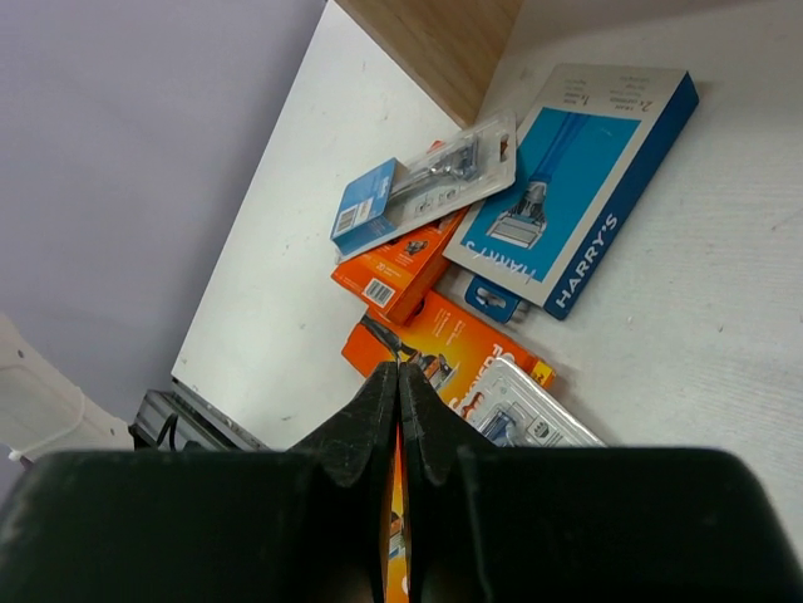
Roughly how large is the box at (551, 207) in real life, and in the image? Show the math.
Real span ≈ 18.7 cm
Edges: (503, 287), (636, 68)
Span in the image = √((636 − 503)² + (287 − 68)²) = 256 px
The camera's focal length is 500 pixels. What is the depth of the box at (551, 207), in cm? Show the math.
Distance = focal length × real span / span in the image = 500 × 18.7 / 256 = 36.5 cm
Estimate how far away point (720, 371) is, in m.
0.289
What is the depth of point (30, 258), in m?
0.654
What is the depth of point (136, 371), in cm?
77.0
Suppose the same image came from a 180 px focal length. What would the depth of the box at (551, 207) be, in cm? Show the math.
Distance = focal length × real span / span in the image = 180 × 18.7 / 256 = 13.1 cm
